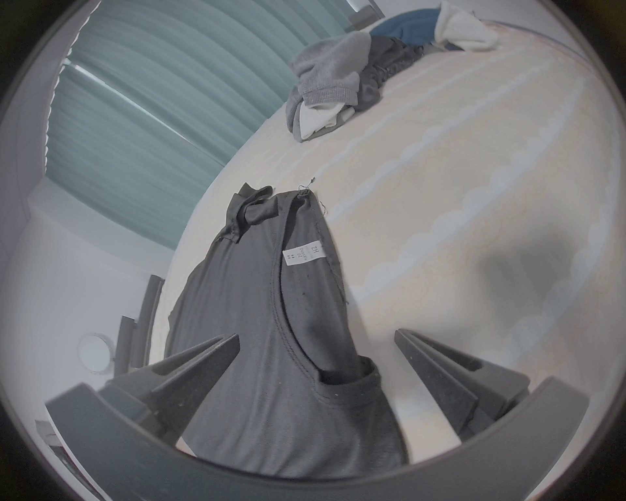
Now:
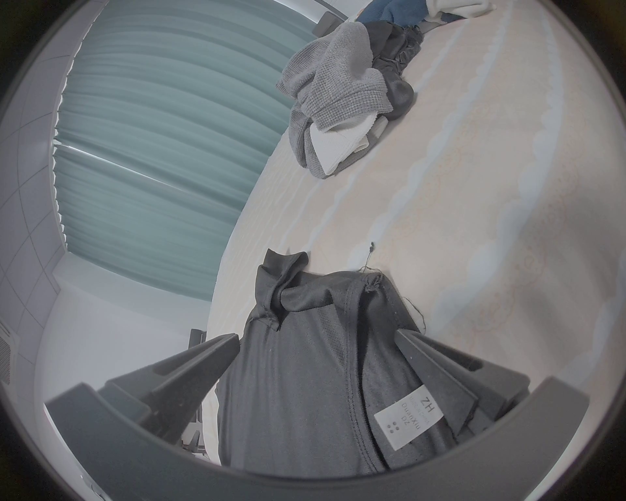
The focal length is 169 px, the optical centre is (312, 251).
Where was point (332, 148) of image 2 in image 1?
[310, 120]
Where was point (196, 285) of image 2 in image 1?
[164, 231]
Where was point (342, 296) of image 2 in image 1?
[283, 201]
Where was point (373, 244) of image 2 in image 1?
[313, 178]
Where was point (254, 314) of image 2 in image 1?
[221, 232]
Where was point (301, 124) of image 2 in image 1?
[296, 98]
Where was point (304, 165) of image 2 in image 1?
[291, 130]
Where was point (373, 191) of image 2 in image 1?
[325, 152]
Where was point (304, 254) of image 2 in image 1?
[270, 187]
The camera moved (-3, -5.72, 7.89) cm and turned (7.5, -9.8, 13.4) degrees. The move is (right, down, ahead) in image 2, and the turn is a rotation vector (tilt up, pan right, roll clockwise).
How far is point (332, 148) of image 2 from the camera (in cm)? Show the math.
Same point in image 1: (310, 120)
Lens distortion: too large to triangulate
Estimated depth ≈ 18.0 cm
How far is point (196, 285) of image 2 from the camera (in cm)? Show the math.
Same point in image 1: (164, 231)
Lens distortion: too large to triangulate
Estimated depth ≈ 200.7 cm
